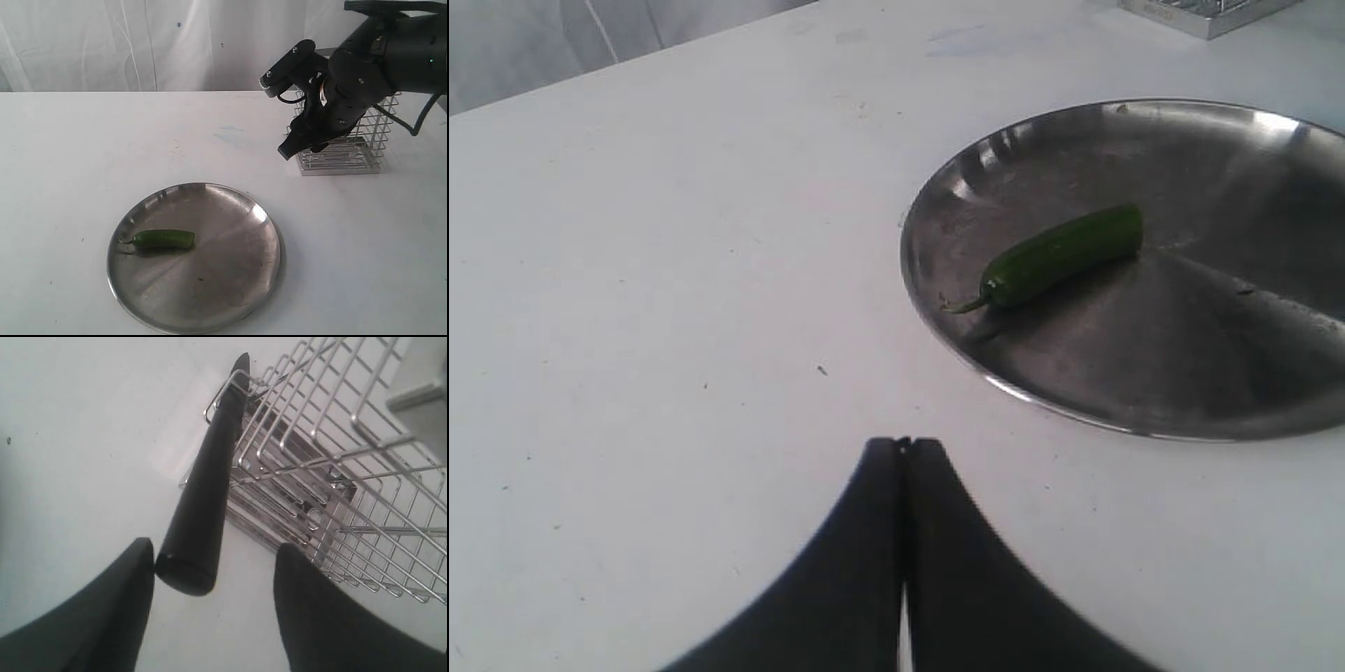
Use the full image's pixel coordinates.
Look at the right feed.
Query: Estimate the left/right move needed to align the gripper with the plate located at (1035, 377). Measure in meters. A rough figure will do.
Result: Right: 0.06 meters.
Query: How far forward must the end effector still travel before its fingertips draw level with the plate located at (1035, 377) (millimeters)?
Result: Around 173 millimeters.
